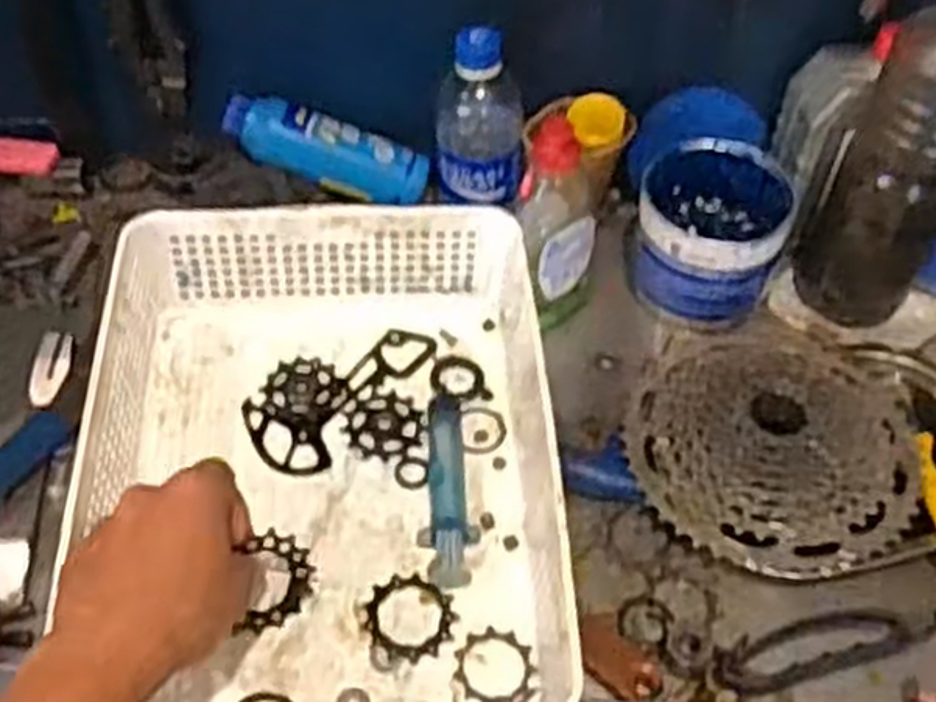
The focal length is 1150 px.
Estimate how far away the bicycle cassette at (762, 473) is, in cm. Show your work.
Endpoints: (627, 454), (917, 454)
Actual size ≈ 18.0 cm
Size in the image = 917 − 627 = 290 px
Distance from the camera = focal length × actual size ÷ size in the image = 1150 × 18.0 ÷ 290 = 71.4 cm
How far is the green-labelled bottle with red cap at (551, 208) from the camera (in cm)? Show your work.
Endpoints: (537, 125), (577, 309)
Actual size ≈ 12.5 cm
Size in the image = √((577 − 537)² + (309 − 125)²) = 188 px
Distance from the camera = focal length × actual size ÷ size in the image = 1150 × 12.5 ÷ 188 = 76.5 cm
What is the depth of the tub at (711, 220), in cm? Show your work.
Endpoints: (707, 137), (707, 326)
Actual size ≈ 13.2 cm
Size in the image = 326 − 137 = 189 px
Distance from the camera = focal length × actual size ÷ size in the image = 1150 × 13.2 ÷ 189 = 80.3 cm
